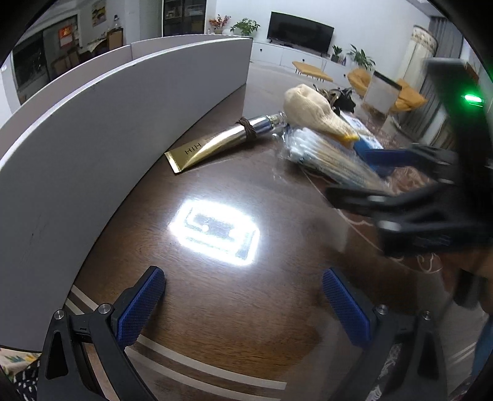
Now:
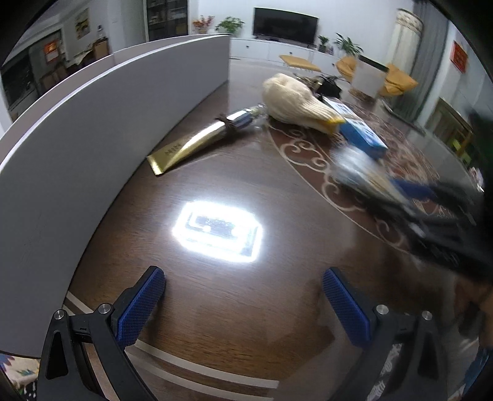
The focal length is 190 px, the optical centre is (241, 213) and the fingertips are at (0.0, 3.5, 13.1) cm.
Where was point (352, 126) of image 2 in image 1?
[365, 142]
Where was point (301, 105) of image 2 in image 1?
[320, 118]
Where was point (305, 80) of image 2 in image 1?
[323, 92]
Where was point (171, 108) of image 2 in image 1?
[192, 107]
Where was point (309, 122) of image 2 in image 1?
[326, 136]
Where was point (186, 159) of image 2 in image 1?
[206, 160]
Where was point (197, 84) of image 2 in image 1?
[218, 85]
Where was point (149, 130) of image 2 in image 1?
[169, 127]
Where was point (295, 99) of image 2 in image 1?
[315, 112]
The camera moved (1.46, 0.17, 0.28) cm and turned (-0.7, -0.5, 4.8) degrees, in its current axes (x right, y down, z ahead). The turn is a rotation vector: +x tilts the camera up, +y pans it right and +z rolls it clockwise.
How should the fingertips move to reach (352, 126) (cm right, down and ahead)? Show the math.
In image 1: (365, 142)
Lens distortion: too large to triangulate
Depth ≈ 19.8 cm
Right of the camera ≈ 14.5 cm
Down from the camera ≈ -11.5 cm
From the fingertips = (right, down, depth) − fingertips = (14.5, -11.5, 19.8) − (0.0, 3.5, 13.1) = (14.5, -15.0, 6.7) cm
Between the fingers? no
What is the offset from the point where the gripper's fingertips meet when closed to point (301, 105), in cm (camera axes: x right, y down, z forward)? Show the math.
In image 1: (320, 118)
Lens distortion: too large to triangulate
Depth ≈ 17.8 cm
Right of the camera ≈ 6.7 cm
Down from the camera ≈ -12.0 cm
From the fingertips = (right, down, depth) − fingertips = (6.7, -12.0, 17.8) − (0.0, 3.5, 13.1) = (6.7, -15.5, 4.7) cm
Between the fingers? no
